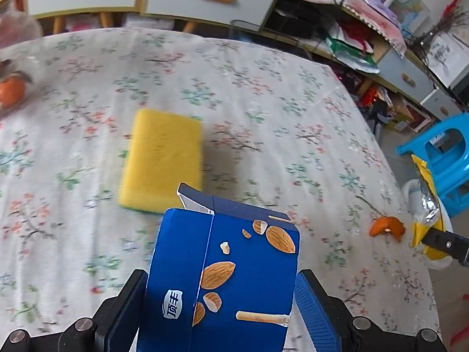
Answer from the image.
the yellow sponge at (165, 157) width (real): 5.6 centimeters.
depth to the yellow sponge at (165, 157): 18.3 centimeters.
